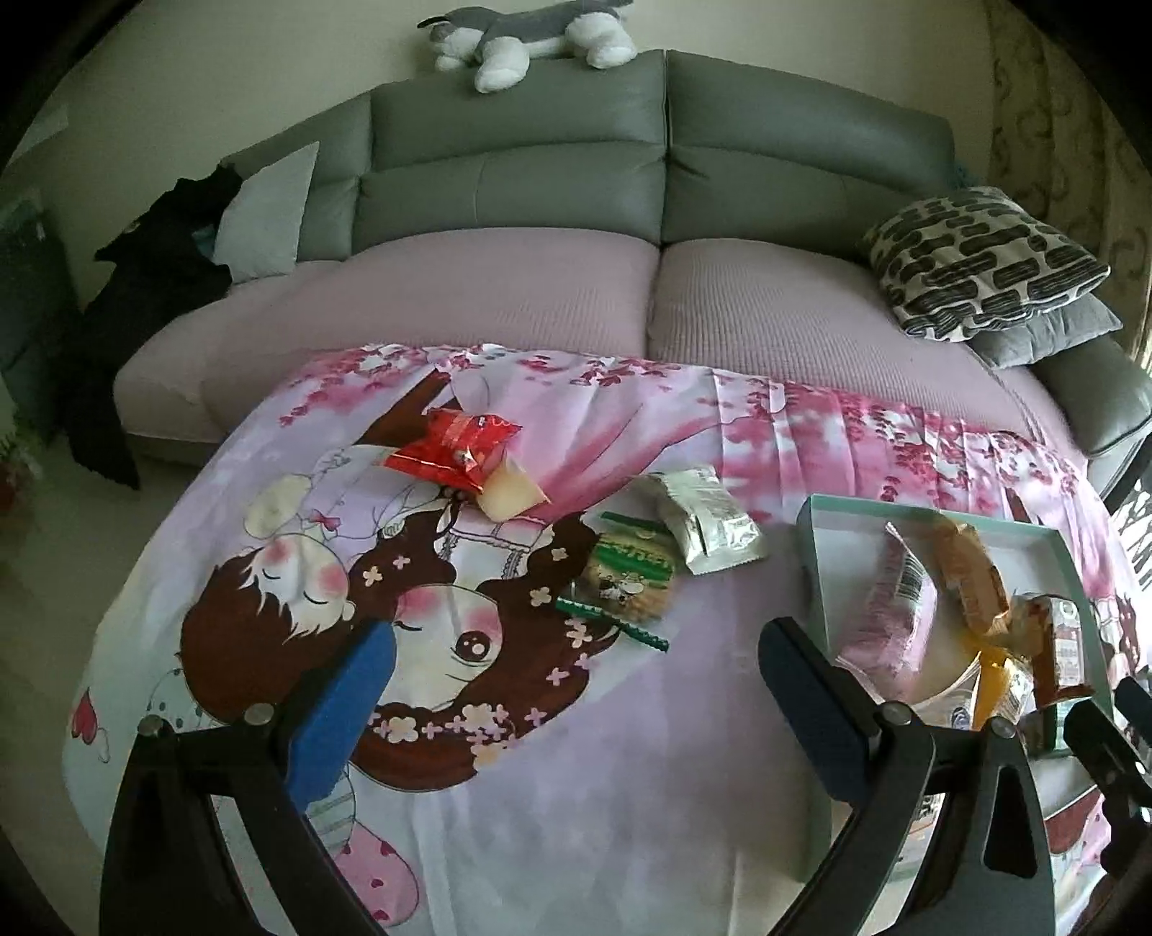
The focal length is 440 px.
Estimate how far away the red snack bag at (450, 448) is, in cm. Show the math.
Physical span ≈ 4.8 cm
Edges: (440, 484), (461, 413)
Apparent span = √((461 − 440)² + (484 − 413)²) = 74 px
Depth = focal length × physical span / apparent span = 440 × 4.8 / 74 = 28.5 cm
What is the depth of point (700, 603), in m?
0.243
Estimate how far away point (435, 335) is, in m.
0.497
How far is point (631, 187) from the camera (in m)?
0.783
